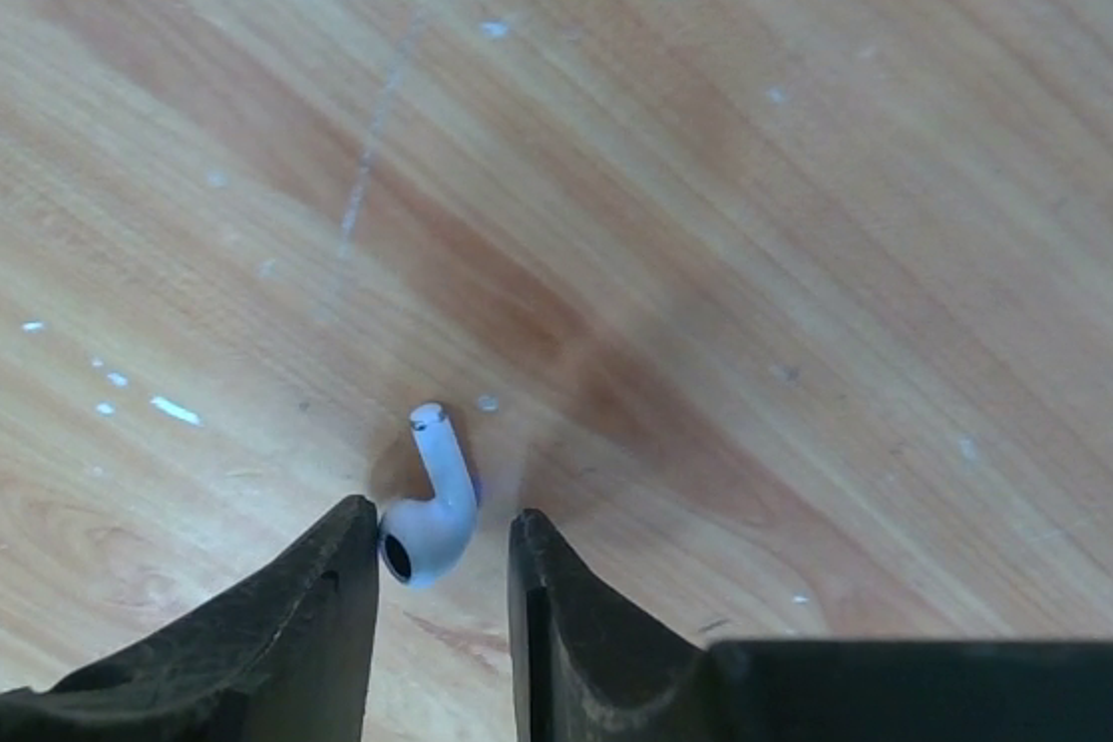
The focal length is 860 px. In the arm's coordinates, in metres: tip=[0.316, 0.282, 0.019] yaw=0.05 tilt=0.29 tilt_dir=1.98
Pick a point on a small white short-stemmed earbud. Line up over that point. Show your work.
Small white short-stemmed earbud: at (427, 527)
Spot straight below the gripper: (440, 515)
Error right in the picture ≈ -0.001 m
Error up in the picture ≈ -0.001 m
Picture right, in the arm's axes = (cos(yaw), sin(yaw)) = (cos(0.05), sin(0.05)) = (0.999, 0.050)
Picture up, in the arm's axes = (-sin(yaw), cos(yaw)) = (-0.050, 0.999)
Move = error right * picture right + error up * picture up = -0.001 * (0.999, 0.050) + (-0.001) * (-0.050, 0.999) = (-0.001, -0.001) m
New position = tip + move = (0.316, 0.282) + (-0.001, -0.001) = (0.315, 0.281) m
Length of the move = sqrt((-0.001)^2 + (-0.001)^2) = 0.001 m
Lined up before the move (within 0.02 m)? 0.001 < 0.02, so yes
